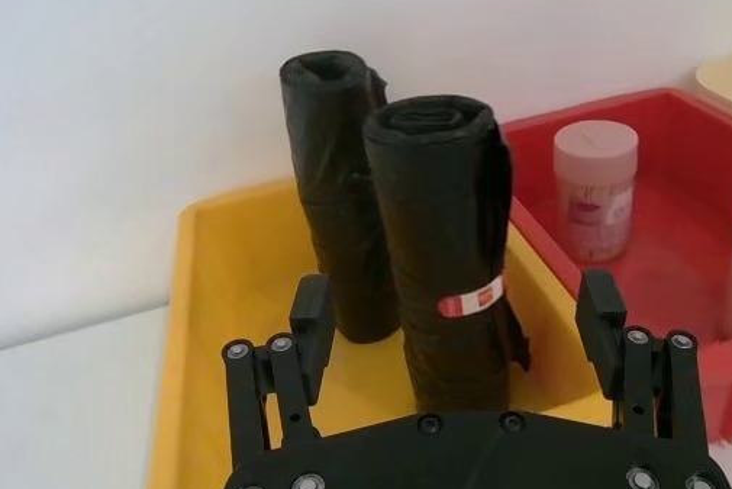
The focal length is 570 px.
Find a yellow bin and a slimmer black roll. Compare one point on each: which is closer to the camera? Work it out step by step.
Yellow bin: at (245, 254), depth ~ 37.7 cm
Slimmer black roll: at (332, 89), depth ~ 25.0 cm
Compare the depths: 25.0 < 37.7
Closer to the camera: slimmer black roll
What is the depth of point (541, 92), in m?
0.42
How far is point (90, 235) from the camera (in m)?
0.34
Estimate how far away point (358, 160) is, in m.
0.27
